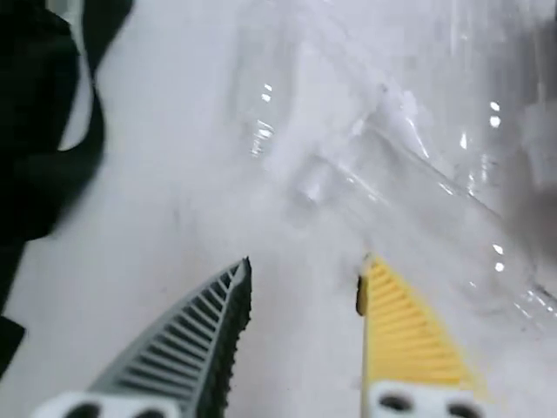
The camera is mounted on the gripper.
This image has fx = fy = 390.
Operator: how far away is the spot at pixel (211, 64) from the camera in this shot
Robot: About 31.7 centimeters.
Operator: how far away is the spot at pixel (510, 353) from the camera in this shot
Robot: About 17.2 centimeters.
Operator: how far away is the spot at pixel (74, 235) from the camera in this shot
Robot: About 29.4 centimeters.
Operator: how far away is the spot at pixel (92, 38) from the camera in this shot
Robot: About 35.5 centimeters.
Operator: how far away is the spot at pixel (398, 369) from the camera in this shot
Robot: About 8.3 centimeters.
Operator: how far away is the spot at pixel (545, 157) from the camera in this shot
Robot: About 19.8 centimeters.
